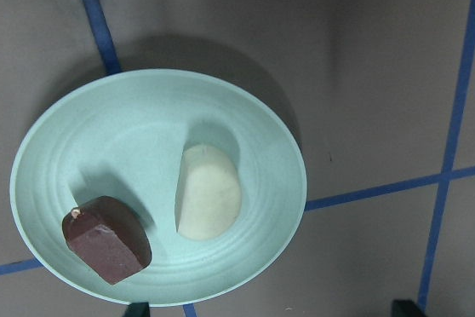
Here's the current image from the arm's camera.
The span of the plate from edge to edge is 19.2 centimetres.
